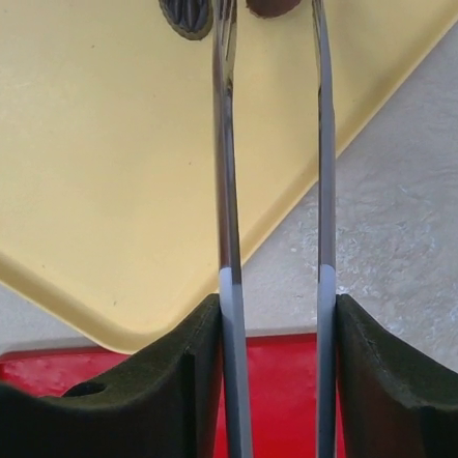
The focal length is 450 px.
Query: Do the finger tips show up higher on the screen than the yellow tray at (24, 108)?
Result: no
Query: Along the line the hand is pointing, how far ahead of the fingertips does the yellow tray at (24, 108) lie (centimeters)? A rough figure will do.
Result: 12 centimeters
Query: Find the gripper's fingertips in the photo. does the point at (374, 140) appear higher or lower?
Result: higher
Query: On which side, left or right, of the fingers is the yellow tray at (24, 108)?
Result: left
